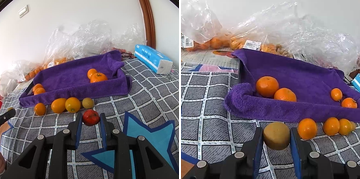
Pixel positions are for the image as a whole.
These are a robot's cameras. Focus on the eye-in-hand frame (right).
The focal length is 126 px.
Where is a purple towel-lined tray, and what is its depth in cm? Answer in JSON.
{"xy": [278, 109], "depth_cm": 18.5}
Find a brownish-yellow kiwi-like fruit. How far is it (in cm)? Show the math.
Pixel: (276, 135)
Endpoints: (276, 121), (276, 150)
Apparent size = 150 - 121 = 29 px
Actual size ≈ 2.6 cm
Distance = focal length * actual size / apparent size = 126 * 2.6 / 29 = 11.3 cm
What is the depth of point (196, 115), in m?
0.150
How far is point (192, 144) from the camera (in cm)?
11.8
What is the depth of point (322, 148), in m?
0.180
